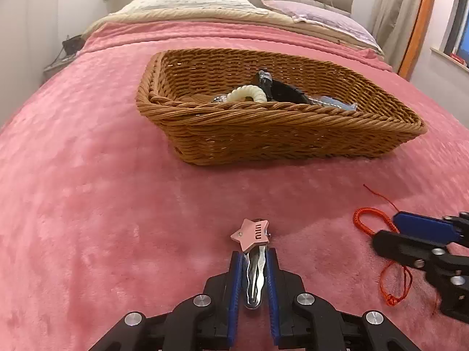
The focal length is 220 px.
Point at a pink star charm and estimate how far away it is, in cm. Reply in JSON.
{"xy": [252, 235], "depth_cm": 12.9}
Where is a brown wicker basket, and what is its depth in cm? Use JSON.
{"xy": [179, 82], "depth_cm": 22.9}
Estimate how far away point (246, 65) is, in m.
0.25
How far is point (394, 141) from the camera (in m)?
0.20
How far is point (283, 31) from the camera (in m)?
0.84
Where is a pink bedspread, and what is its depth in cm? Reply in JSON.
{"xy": [88, 225], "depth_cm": 11.8}
